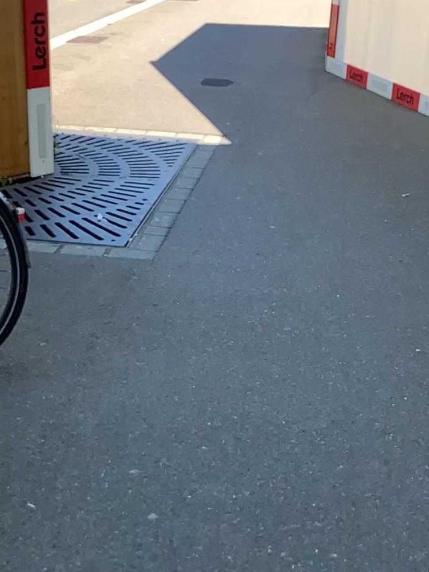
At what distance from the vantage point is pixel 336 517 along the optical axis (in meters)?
2.31

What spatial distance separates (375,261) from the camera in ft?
12.9

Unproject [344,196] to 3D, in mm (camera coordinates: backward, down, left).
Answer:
(-4723, -466, -685)

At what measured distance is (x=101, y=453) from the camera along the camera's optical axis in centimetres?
255

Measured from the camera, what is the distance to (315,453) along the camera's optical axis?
101 inches

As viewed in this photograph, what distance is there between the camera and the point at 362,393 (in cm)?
287

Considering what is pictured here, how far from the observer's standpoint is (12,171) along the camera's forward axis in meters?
4.95

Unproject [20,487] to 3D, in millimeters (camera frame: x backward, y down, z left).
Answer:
(-2393, 512, 496)

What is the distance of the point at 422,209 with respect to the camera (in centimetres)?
456

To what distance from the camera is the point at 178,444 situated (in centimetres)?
260

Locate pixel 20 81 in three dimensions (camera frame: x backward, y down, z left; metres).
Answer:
(-4.87, -1.11, 1.05)

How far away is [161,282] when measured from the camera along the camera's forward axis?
3664mm
